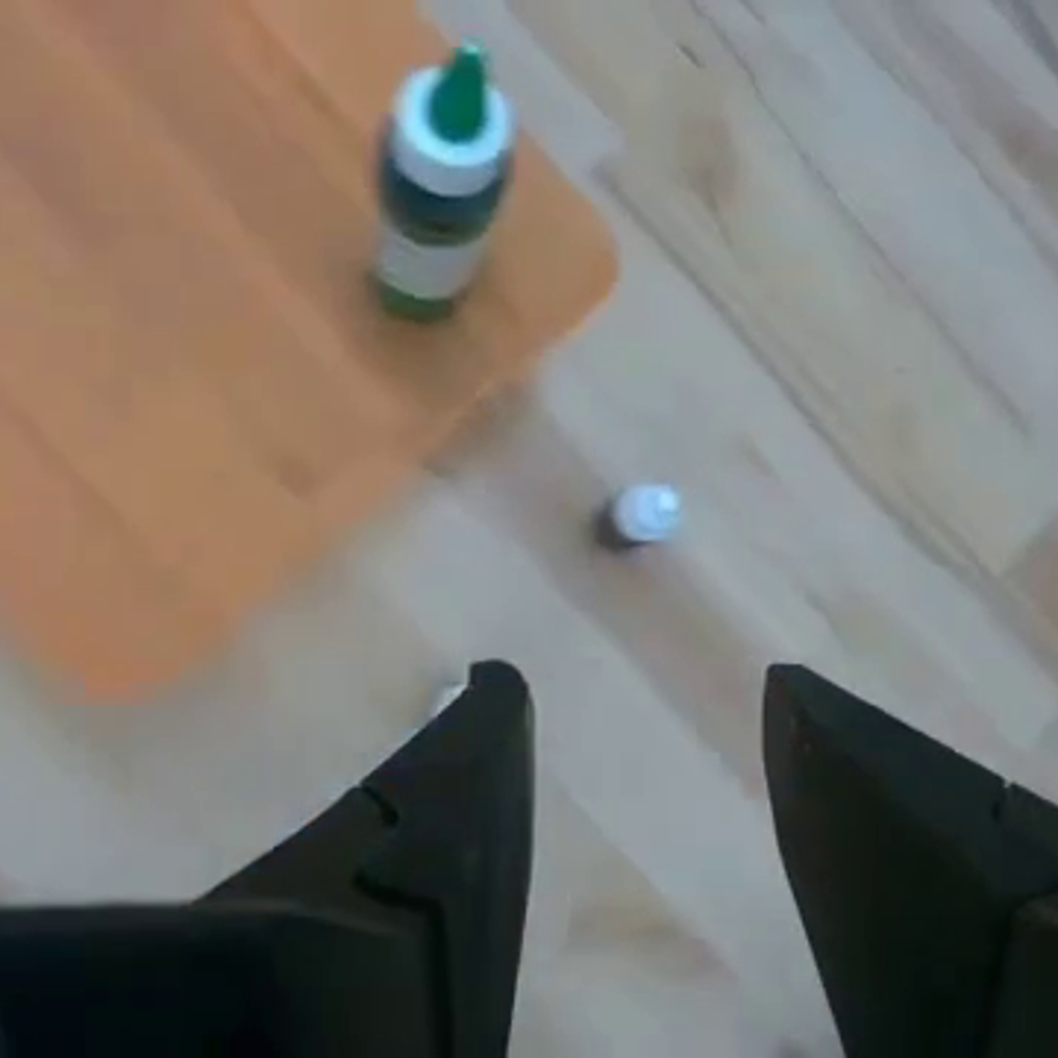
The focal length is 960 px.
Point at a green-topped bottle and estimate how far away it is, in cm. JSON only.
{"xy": [448, 130], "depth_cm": 23.0}
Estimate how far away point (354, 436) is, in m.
0.312
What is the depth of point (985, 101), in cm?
39.2
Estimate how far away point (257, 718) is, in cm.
29.3
